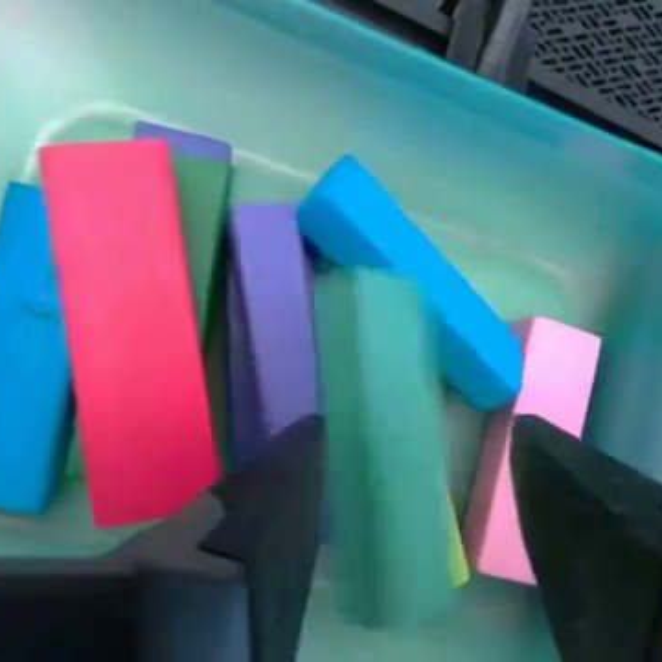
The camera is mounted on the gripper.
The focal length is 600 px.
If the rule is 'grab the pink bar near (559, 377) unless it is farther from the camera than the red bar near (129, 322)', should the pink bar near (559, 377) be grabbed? No
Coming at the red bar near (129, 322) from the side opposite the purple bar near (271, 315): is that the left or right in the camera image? Left
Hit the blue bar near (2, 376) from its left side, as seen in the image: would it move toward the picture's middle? Yes
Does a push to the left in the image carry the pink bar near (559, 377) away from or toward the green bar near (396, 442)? Toward
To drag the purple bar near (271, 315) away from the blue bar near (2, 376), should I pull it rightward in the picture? Yes
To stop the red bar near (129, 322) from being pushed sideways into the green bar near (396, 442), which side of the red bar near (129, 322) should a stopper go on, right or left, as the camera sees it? Right
